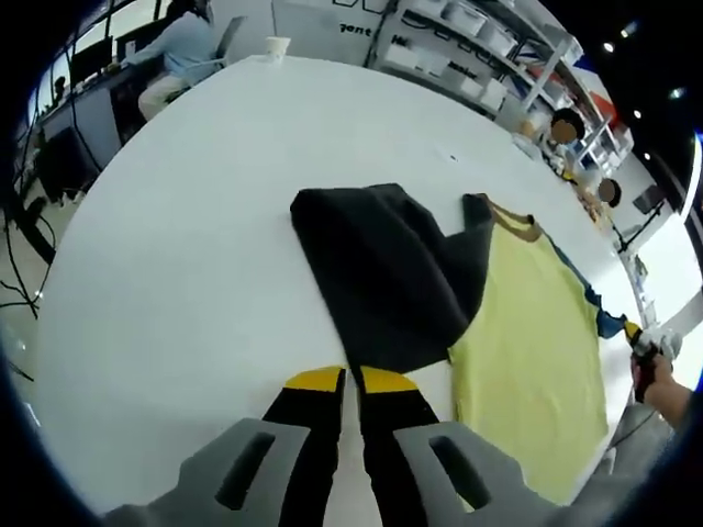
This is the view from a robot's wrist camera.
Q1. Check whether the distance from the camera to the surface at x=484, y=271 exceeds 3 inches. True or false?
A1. True.

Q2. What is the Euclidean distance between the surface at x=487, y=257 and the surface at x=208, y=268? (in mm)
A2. 209 millimeters.

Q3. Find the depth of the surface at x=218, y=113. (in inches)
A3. 9.2 inches.

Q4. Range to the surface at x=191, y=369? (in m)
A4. 0.099 meters.

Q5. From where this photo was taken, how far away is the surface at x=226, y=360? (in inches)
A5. 4.3 inches.

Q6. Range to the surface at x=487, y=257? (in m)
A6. 0.170 meters.

